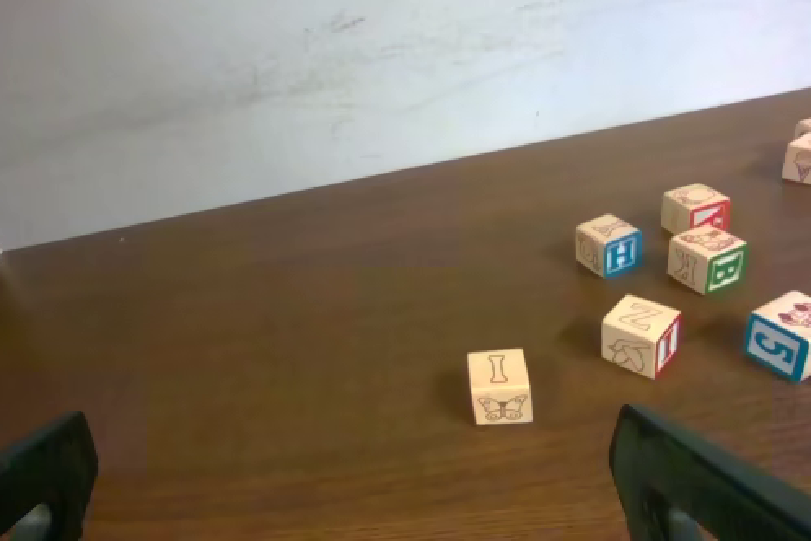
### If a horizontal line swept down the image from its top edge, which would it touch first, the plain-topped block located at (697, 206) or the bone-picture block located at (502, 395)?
the plain-topped block

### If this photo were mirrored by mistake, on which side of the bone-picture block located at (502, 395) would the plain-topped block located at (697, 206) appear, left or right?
left

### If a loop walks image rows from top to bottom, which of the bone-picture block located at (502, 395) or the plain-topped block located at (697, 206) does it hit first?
the plain-topped block

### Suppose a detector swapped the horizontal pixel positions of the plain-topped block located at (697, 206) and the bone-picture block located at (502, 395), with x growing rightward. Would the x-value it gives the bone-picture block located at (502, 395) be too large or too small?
too large

